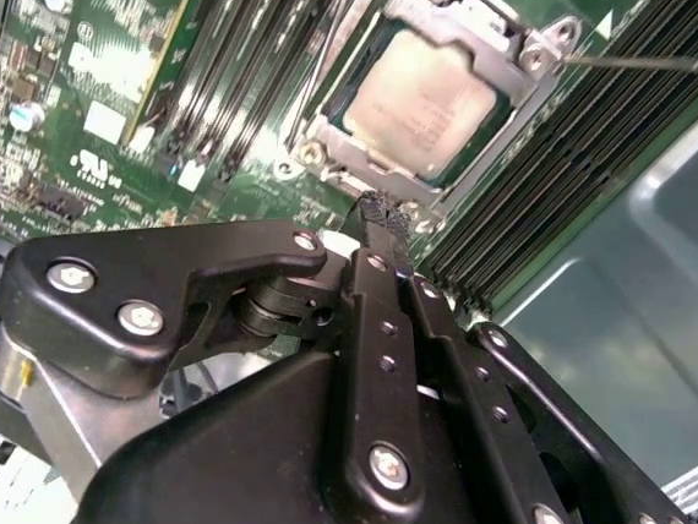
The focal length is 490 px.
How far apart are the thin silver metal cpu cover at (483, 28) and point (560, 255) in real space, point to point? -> roughly 102mm
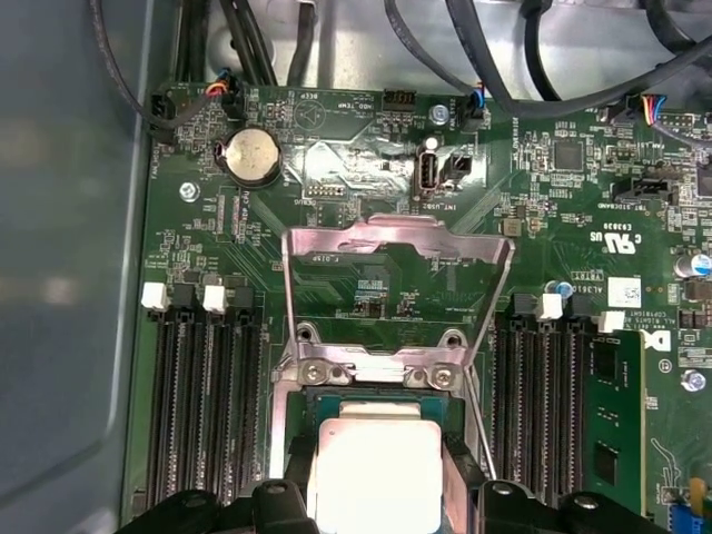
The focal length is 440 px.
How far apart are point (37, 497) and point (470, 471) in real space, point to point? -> roughly 118mm
